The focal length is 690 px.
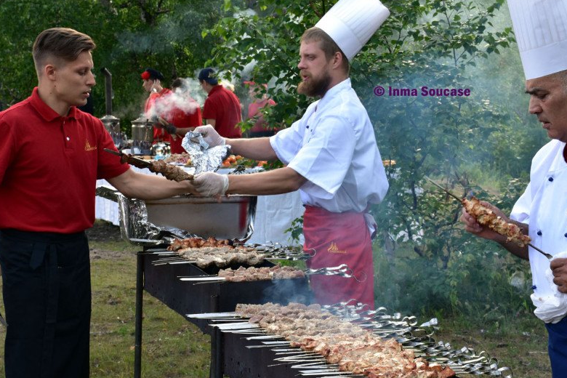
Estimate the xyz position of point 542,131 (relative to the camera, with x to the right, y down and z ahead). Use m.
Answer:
(3.18, -0.70, 8.31)

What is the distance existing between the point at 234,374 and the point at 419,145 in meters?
4.24

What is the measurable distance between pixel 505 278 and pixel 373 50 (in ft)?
8.81

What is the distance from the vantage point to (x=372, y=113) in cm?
657

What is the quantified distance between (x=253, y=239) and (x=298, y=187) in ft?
16.5

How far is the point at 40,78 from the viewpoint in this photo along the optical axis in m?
3.45

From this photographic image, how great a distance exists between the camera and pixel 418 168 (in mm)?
6713

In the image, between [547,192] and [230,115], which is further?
[230,115]

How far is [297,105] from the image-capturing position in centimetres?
637

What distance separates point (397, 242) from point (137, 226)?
3172mm

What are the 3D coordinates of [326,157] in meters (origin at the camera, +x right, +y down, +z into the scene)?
(0.23, -0.17, 3.63)

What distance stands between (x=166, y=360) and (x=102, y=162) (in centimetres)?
276

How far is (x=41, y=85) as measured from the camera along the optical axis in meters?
3.45

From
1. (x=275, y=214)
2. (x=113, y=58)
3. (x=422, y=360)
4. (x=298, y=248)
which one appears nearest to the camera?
(x=422, y=360)

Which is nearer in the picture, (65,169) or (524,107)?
(65,169)

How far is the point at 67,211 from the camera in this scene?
135 inches

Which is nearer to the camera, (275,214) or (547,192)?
(547,192)

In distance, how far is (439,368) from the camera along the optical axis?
2.18 m

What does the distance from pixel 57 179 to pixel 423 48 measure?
4.12 m

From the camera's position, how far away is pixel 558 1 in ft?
8.55

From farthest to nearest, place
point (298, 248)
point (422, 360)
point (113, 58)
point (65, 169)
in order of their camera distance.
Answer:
point (113, 58)
point (298, 248)
point (65, 169)
point (422, 360)

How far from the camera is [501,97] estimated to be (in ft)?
22.5

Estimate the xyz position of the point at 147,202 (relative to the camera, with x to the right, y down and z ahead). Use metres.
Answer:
(-0.85, 0.08, 4.34)
